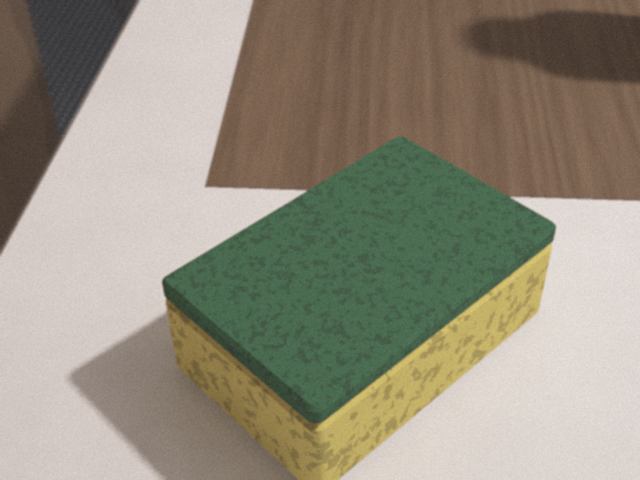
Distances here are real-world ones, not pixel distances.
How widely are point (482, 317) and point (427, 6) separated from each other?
0.206m

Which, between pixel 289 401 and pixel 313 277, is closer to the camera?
pixel 289 401

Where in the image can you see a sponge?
(357, 304)

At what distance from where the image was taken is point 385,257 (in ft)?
0.761

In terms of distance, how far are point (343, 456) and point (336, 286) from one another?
0.041 m

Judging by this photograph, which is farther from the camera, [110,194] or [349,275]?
[110,194]

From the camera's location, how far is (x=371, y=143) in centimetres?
32.6

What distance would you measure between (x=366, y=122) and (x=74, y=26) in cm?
210.9

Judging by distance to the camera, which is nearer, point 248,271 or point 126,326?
point 248,271

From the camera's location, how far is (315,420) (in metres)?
0.200

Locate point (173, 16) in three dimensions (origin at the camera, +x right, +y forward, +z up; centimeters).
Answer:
(-6.4, 39.8, 9.7)

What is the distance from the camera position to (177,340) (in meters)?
0.238

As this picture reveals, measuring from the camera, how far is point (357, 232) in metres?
0.239

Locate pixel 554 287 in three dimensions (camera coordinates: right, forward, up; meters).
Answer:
(0.070, 0.272, -0.014)

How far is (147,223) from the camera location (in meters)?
0.296

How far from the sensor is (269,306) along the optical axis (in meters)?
0.220

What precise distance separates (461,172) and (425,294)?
5.0 centimetres

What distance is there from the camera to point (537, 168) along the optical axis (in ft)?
1.029
